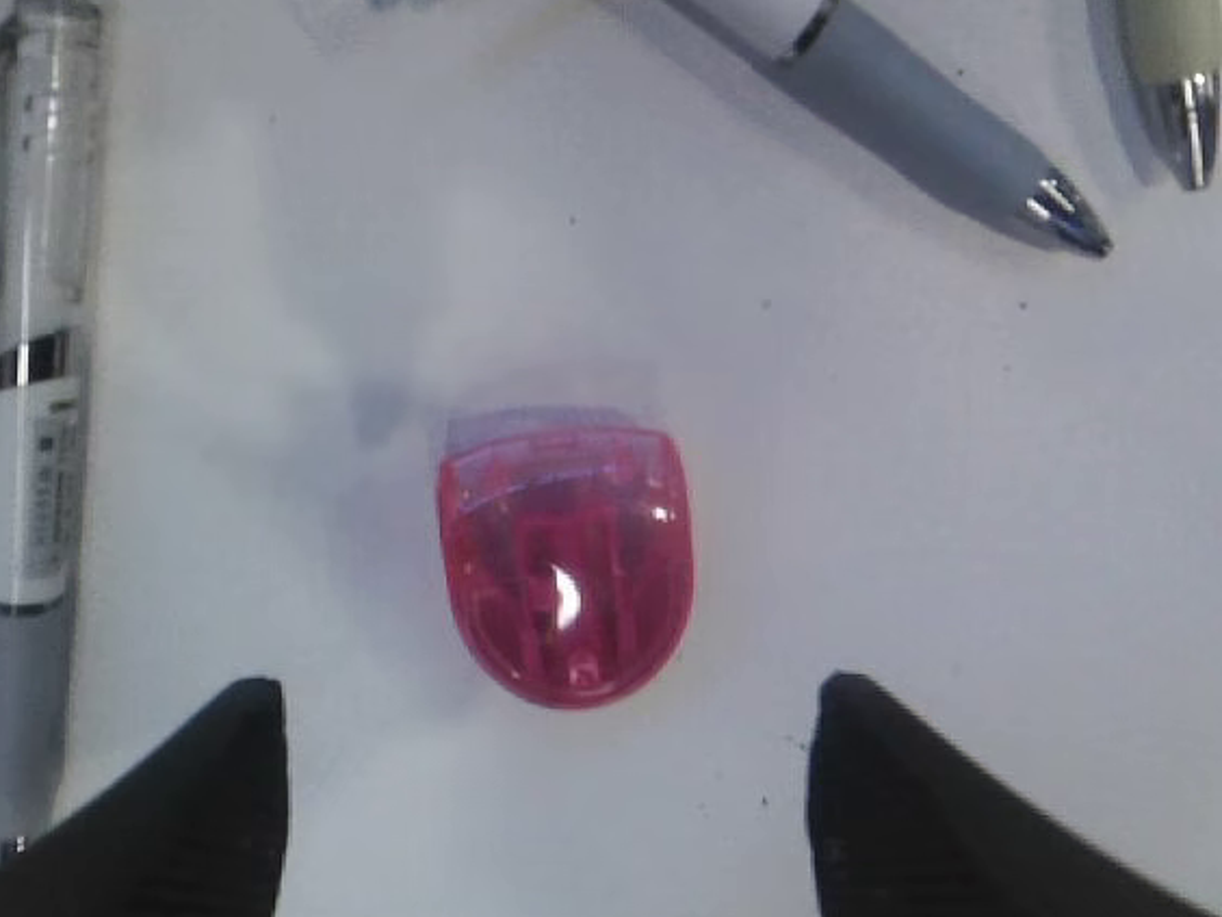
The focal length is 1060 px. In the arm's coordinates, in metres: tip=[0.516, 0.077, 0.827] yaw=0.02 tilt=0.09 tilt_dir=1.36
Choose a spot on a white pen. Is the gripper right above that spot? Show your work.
White pen: pixel (33, 421)
Where the gripper would land: (541, 623)
Offset right in the picture: about -0.071 m
Offset up in the picture: about 0.028 m
Picture right, in the arm's axes = (cos(yaw), sin(yaw)) = (cos(0.02), sin(0.02)) = (1.000, 0.020)
Picture up, in the arm's axes = (-sin(yaw), cos(yaw)) = (-0.020, 1.000)
Move = offset right * picture right + offset up * picture up = -0.071 * (1.000, 0.020) + 0.028 * (-0.020, 1.000) = (-0.072, 0.027) m
New position = tip + move = (0.516, 0.077) + (-0.072, 0.027) = (0.444, 0.104) m
Length of the move = sqrt((-0.072)^2 + 0.027^2) = 0.077 m
Lined up (within 0.02 m)? 0.077 >= 0.02, so no
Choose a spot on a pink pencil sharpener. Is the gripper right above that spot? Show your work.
Pink pencil sharpener: pixel (566, 556)
Where the gripper would land: (541, 623)
Offset right in the picture: about 0.003 m
Offset up in the picture: about 0.010 m
Picture right, in the arm's axes = (cos(yaw), sin(yaw)) = (cos(0.02), sin(0.02)) = (1.000, 0.020)
Picture up, in the arm's axes = (-sin(yaw), cos(yaw)) = (-0.020, 1.000)
Move = offset right * picture right + offset up * picture up = 0.003 * (1.000, 0.020) + 0.010 * (-0.020, 1.000) = (0.003, 0.010) m
New position = tip + move = (0.516, 0.077) + (0.003, 0.010) = (0.519, 0.087) m
Length of the move = sqrt(0.003^2 + 0.010^2) = 0.010 m
Lined up (within 0.02 m)? 0.010 < 0.02, so yes
